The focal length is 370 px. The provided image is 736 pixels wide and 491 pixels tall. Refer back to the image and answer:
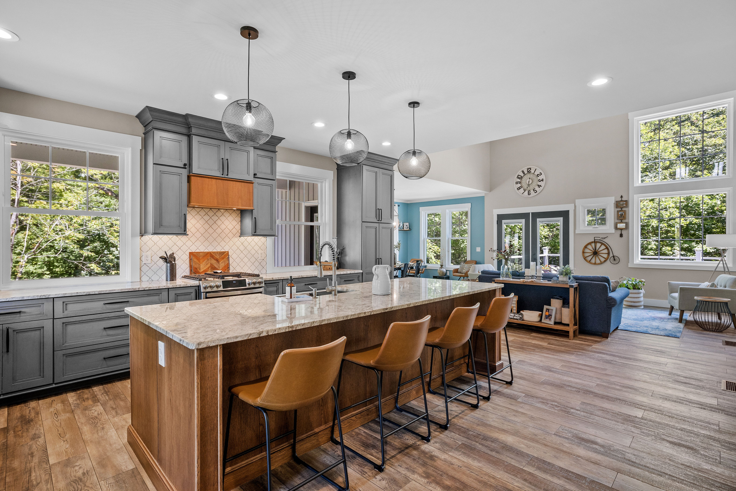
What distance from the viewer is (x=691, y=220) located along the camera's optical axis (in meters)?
7.45

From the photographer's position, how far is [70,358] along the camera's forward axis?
3.25 meters

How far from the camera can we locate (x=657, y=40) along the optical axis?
2576 mm

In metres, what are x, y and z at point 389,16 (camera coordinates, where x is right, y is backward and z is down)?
(0.14, -2.33, -1.43)

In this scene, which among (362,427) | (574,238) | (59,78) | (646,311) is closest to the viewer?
(362,427)

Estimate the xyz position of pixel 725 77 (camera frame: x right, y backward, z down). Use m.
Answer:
(2.94, -3.09, -1.39)

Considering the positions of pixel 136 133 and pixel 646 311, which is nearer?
pixel 136 133

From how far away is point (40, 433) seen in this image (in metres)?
2.54

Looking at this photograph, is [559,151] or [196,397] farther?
[559,151]

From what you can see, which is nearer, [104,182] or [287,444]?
[287,444]

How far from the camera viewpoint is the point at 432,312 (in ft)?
10.8

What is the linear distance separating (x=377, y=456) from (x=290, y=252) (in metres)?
3.75

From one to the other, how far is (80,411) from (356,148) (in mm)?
2918

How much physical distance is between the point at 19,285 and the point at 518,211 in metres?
9.41

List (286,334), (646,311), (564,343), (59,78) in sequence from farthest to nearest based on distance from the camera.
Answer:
(646,311), (564,343), (59,78), (286,334)

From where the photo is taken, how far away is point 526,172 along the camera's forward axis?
942cm

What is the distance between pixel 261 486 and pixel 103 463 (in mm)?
1003

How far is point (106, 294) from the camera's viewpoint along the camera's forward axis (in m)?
3.39

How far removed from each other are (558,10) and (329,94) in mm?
2002

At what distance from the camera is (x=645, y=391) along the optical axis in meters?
3.27

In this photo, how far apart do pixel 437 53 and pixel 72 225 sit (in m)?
3.92

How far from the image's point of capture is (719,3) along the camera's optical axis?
7.18 ft

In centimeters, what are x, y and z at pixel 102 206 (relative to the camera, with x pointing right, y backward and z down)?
(-283, -399, -42)
